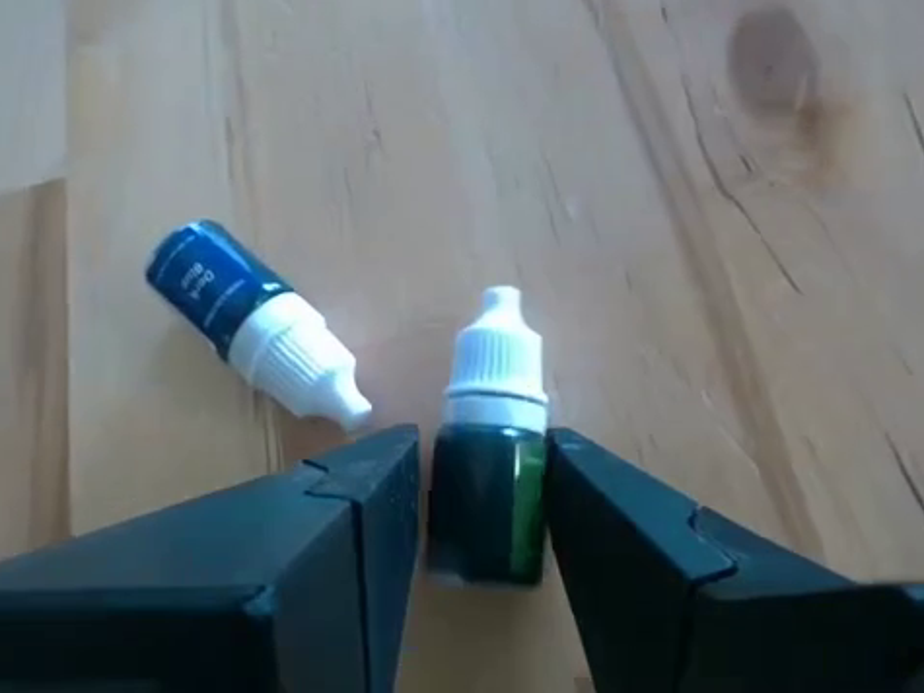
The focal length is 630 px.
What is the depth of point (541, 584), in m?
0.107
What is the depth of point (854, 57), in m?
0.123
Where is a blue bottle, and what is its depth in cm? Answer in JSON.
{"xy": [228, 300], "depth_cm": 10.9}
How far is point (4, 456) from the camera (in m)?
0.130
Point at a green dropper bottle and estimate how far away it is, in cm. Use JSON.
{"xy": [491, 470], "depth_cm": 9.6}
